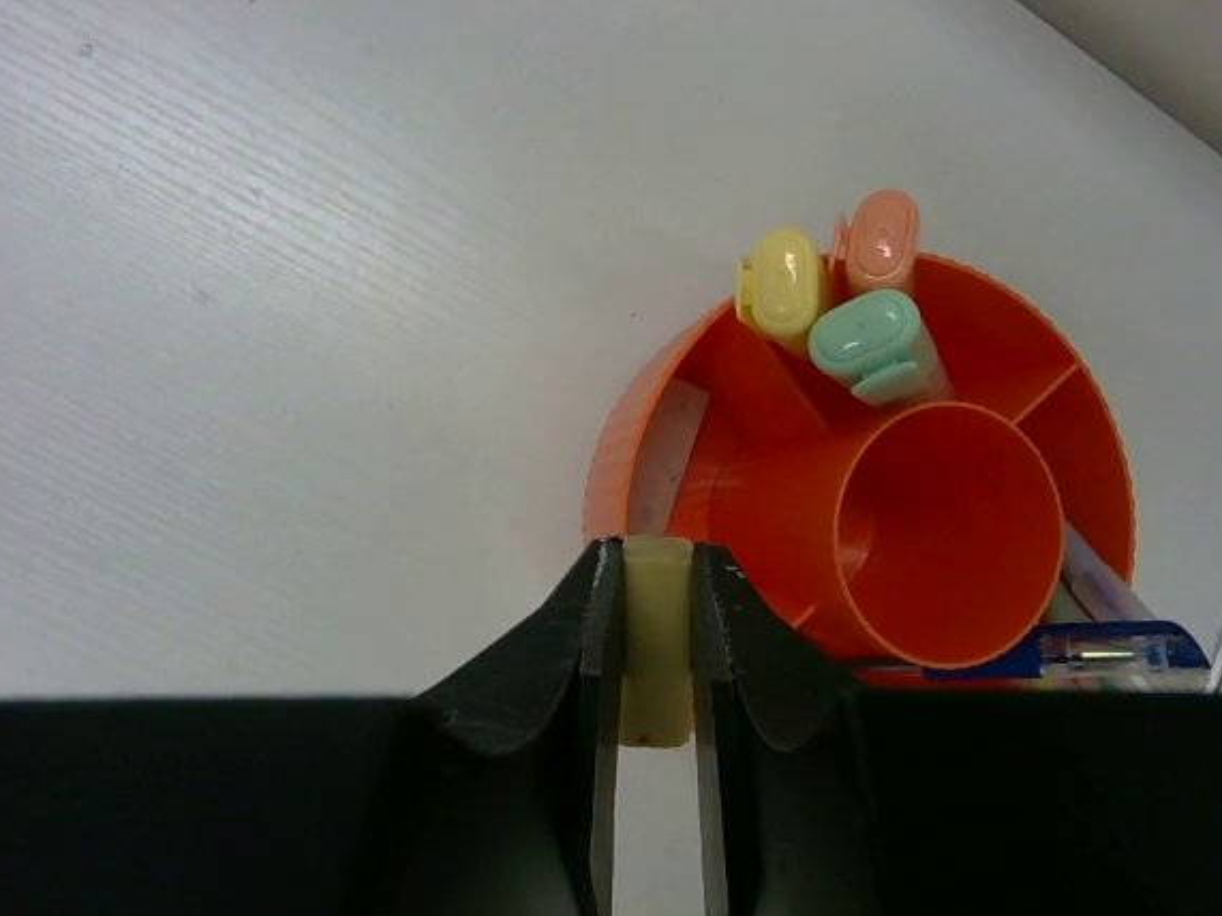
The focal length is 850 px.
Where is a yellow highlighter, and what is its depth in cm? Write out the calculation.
Position in the image: (784, 283)
Edge pixels: (760, 333), (808, 237)
Span in the image = sqrt((808 - 760)**2 + (333 - 237)**2) = 107 px
True span ~ 2.2 cm
Distance from the camera = focal length * true span / span in the image = 850 * 2.2 / 107 = 17.5 cm
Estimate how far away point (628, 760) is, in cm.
29.4
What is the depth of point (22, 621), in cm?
25.0
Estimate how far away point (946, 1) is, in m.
0.338
